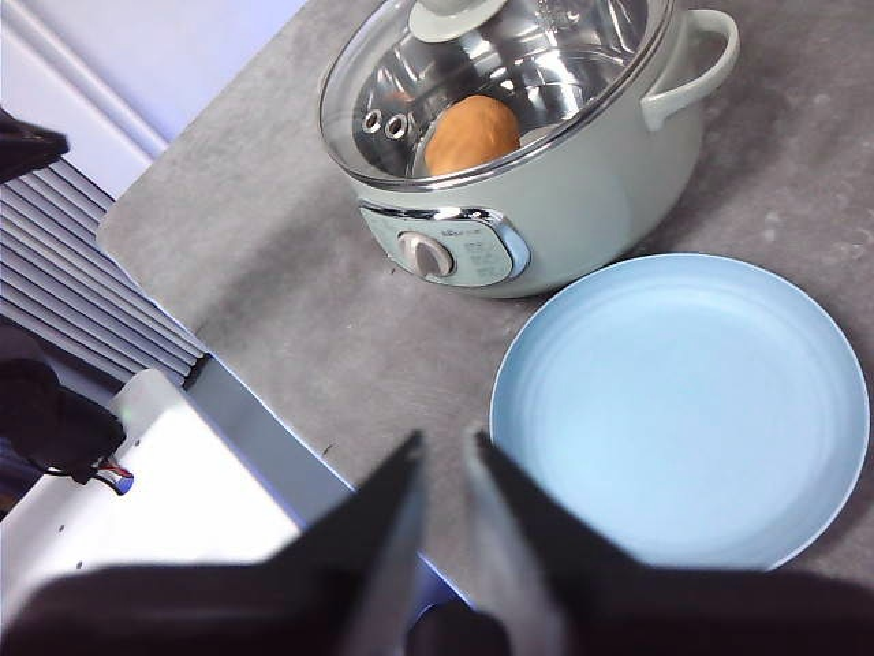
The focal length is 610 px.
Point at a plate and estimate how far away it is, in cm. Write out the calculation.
Position in the image: (680, 397)
Edges: (551, 300), (836, 514)
Size in pixels = sqrt((836 - 551)^2 + (514 - 300)^2) = 356 px
True size ≈ 19.4 cm
Depth = focal length * true size / size in pixels = 610 * 19.4 / 356 = 33.2 cm
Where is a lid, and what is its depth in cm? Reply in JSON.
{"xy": [551, 58], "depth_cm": 47.3}
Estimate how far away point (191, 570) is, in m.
0.057
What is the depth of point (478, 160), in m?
0.396
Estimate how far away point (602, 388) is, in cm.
38.3
